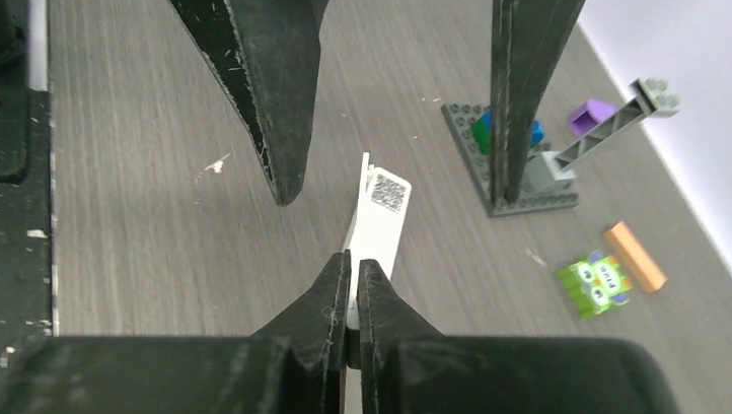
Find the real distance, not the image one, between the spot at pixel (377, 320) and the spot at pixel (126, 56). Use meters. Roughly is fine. roughly 0.33 m
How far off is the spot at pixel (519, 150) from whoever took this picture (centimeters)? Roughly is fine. roughly 12 cm
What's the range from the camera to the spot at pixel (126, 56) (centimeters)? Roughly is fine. roughly 33 cm
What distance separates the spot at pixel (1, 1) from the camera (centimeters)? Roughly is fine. roughly 25 cm
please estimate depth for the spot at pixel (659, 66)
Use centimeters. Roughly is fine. roughly 64 cm
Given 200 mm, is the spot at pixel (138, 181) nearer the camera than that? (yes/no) no
